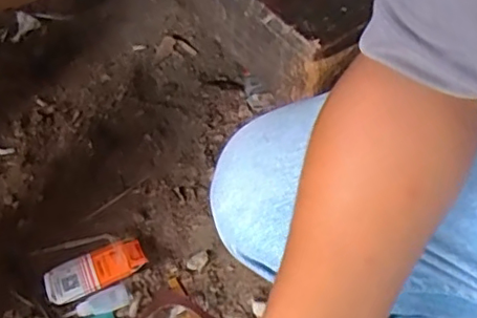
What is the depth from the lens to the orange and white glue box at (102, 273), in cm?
74.3
